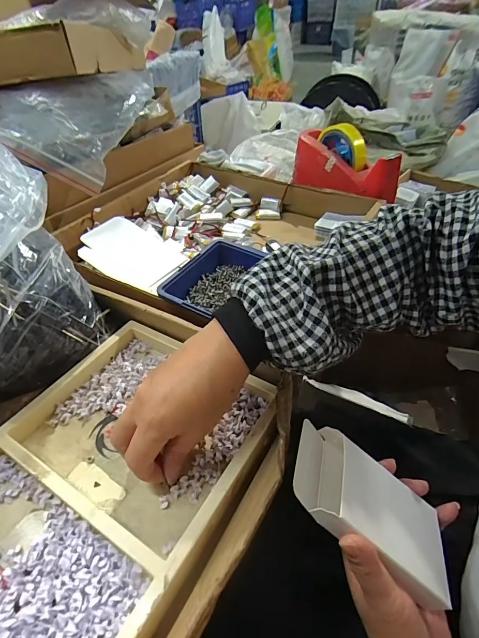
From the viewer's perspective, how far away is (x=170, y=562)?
0.734 feet

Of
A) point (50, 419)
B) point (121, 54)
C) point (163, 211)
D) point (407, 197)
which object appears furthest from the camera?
point (407, 197)

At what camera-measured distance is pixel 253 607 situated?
42.4 cm

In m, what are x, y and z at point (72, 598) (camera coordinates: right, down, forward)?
(-0.105, 0.177, 0.223)

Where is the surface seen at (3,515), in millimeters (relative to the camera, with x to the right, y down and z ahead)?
(-178, 148, 268)

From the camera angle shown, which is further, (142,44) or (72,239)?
(142,44)

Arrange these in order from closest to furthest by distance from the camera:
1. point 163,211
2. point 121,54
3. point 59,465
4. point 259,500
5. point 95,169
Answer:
point 259,500
point 59,465
point 95,169
point 163,211
point 121,54

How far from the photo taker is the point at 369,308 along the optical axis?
0.272 m

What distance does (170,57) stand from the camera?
4.900 ft

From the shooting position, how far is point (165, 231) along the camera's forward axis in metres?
0.550

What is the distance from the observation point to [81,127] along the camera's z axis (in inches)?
20.45

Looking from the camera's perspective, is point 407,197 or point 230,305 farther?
point 407,197

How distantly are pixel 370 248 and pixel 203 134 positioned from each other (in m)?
1.925

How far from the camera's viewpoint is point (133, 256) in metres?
0.485

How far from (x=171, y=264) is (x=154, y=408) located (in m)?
0.269

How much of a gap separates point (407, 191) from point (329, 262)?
2.538 feet

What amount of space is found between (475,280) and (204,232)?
14.95 inches

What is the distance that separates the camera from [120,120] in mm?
548

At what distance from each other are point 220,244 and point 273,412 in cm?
22.3

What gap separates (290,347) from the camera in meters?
0.239

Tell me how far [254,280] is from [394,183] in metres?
0.381

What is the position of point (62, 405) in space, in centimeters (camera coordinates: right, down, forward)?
(-16.7, 8.2, 33.4)

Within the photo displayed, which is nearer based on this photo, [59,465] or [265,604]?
[59,465]
